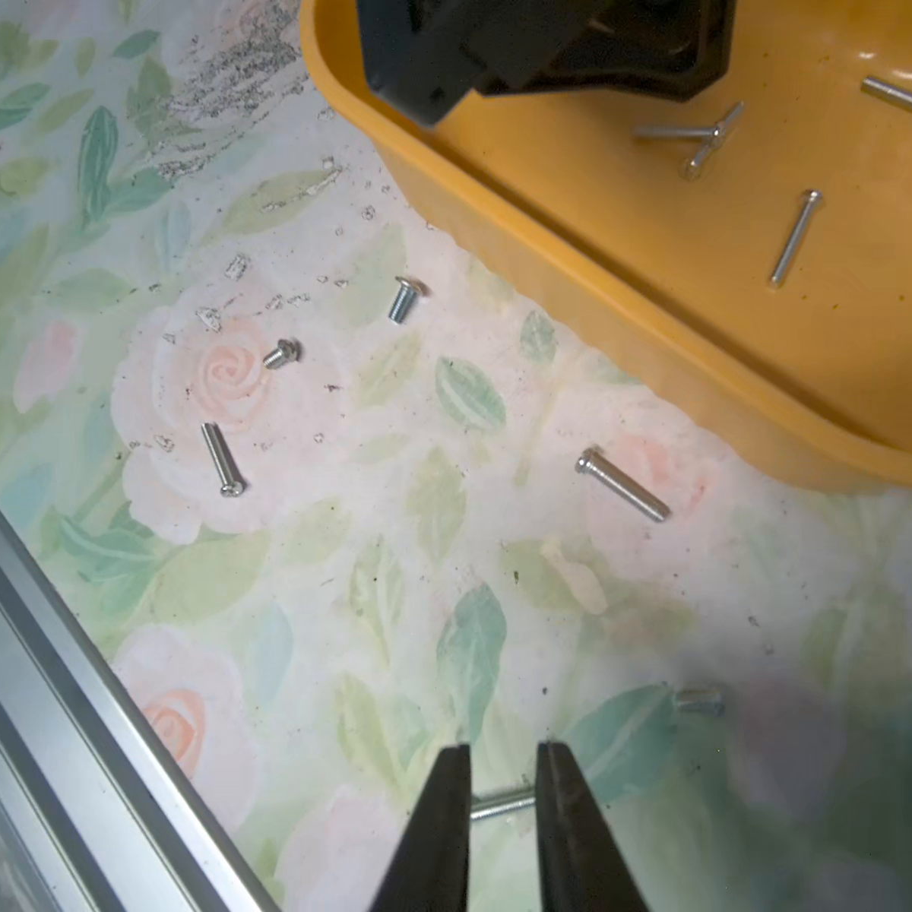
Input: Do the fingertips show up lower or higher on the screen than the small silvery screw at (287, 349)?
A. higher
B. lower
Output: B
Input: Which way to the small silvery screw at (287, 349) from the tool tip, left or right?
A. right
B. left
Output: B
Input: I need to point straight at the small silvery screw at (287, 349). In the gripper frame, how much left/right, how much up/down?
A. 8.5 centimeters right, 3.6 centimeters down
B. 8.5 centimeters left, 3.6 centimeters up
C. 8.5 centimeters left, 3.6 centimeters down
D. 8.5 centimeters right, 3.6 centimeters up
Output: B
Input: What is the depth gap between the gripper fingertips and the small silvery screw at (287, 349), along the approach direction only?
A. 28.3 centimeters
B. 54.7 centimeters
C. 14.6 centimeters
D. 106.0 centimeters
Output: C
